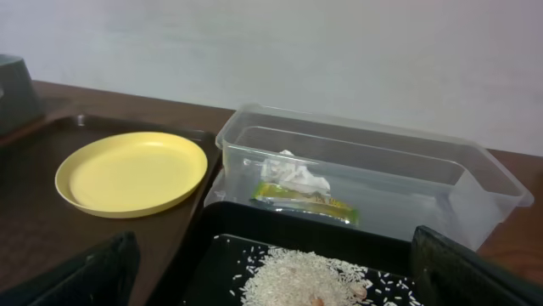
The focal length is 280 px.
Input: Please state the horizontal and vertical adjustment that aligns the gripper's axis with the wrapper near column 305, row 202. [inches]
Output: It's 1.7 inches right and 4.9 inches down in the gripper's frame.
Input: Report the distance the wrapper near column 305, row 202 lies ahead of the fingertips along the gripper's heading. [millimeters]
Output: Around 210 millimeters forward.
